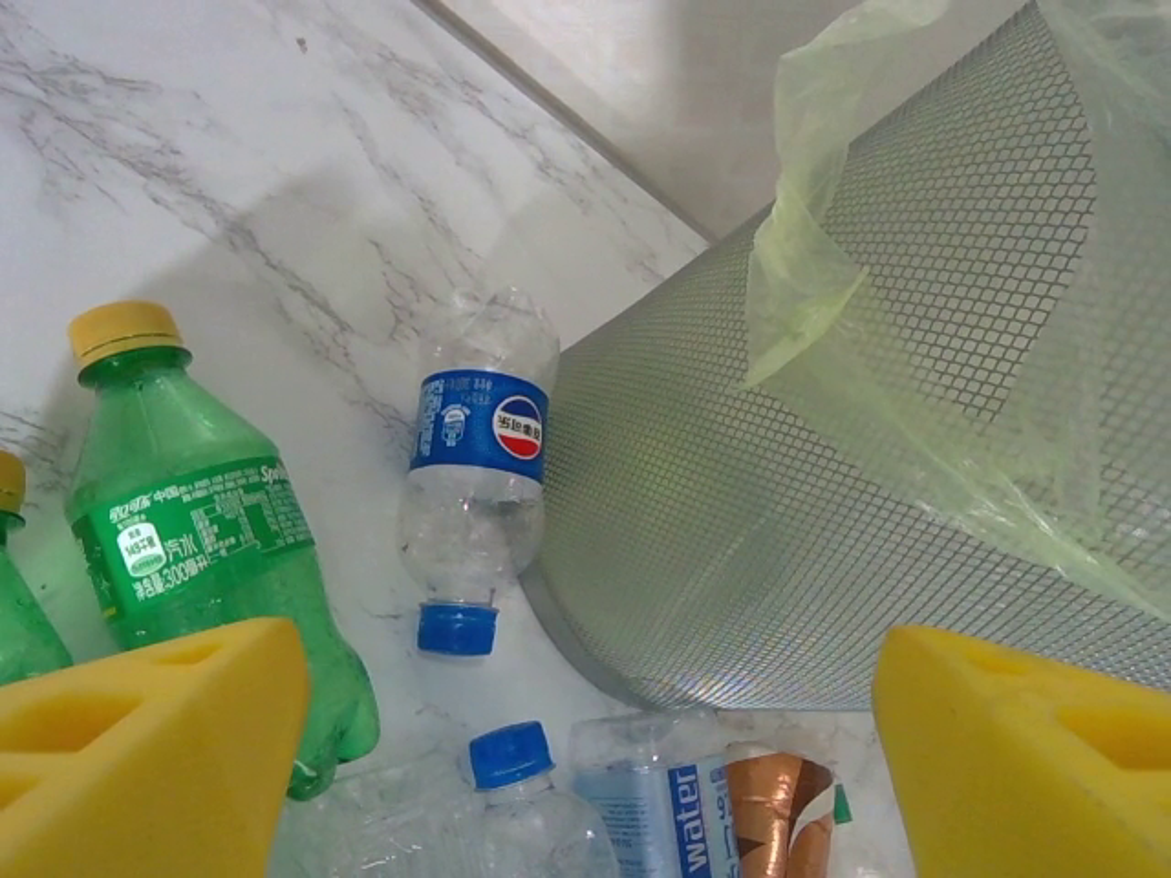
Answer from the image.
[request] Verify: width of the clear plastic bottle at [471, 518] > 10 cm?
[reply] no
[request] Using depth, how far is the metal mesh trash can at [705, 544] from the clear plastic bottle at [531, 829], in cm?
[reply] approximately 12.9 cm
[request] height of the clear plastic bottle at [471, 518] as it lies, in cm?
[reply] approximately 6.0 cm
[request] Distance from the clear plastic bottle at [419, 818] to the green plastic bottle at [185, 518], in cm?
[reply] approximately 15.1 cm
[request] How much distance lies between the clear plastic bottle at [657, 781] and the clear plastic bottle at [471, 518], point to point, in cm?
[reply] approximately 13.1 cm
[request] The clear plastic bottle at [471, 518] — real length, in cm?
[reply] approximately 14.9 cm
